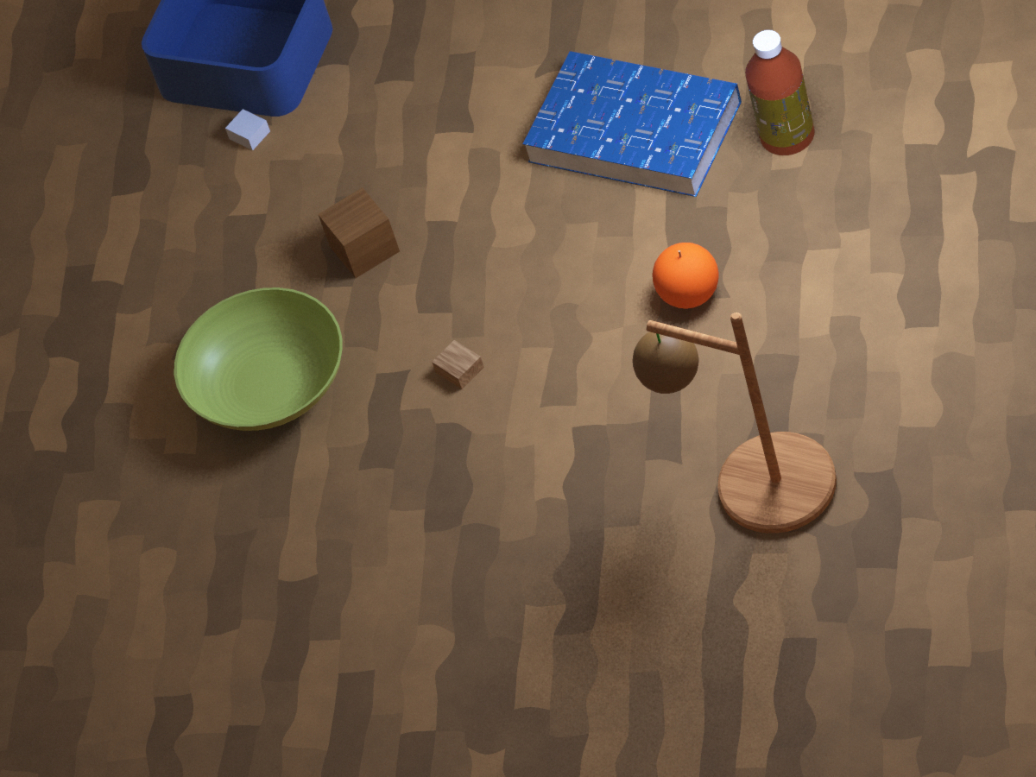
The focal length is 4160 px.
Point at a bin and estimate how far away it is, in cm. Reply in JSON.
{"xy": [236, 52], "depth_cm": 495.5}
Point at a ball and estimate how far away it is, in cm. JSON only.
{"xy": [665, 363], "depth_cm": 428.4}
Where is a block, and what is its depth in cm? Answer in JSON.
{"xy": [457, 364], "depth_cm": 458.7}
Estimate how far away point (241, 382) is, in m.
4.652
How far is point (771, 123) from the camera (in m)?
4.659
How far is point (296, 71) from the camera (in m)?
4.866
